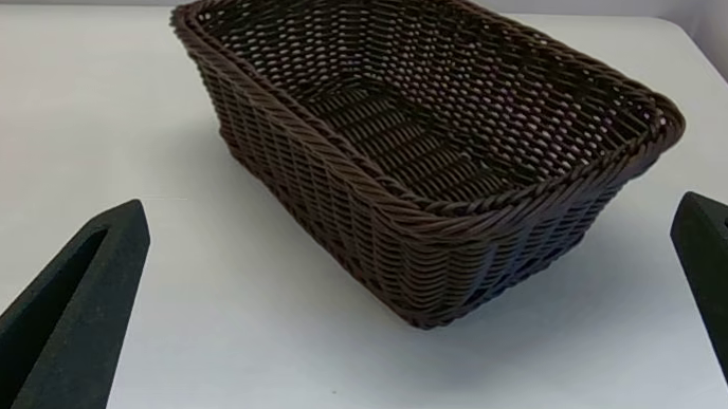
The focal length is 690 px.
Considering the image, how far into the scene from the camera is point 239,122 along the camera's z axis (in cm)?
44.7

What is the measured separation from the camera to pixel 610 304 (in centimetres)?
38.7

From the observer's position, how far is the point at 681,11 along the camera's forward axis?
2.491 ft

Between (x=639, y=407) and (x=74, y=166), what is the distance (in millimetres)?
403

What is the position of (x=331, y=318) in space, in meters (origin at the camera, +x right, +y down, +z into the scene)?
(-0.018, 0.063, 0.373)

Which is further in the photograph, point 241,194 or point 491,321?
point 241,194

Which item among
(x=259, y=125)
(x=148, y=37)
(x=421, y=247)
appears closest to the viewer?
(x=421, y=247)

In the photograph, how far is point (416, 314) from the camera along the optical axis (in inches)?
14.20

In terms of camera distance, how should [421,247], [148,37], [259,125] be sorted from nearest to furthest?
[421,247]
[259,125]
[148,37]

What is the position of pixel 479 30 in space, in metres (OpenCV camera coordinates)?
(0.081, -0.122, 0.492)

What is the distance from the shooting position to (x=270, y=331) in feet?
1.19

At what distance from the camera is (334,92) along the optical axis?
570 mm

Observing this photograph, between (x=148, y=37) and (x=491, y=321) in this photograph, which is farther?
(x=148, y=37)

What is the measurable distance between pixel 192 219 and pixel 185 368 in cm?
13.0

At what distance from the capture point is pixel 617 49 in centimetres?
69.4

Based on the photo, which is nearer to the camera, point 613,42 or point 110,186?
point 110,186

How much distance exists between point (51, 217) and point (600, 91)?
35.8 cm

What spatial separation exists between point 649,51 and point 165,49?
0.47 m

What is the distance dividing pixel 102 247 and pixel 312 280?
296 mm

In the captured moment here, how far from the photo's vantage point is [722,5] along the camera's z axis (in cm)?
71.8

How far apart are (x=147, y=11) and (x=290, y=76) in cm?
29.2

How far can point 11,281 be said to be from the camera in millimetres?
389

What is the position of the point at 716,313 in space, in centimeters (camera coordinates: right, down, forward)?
(5.6, 1.8, 11.0)
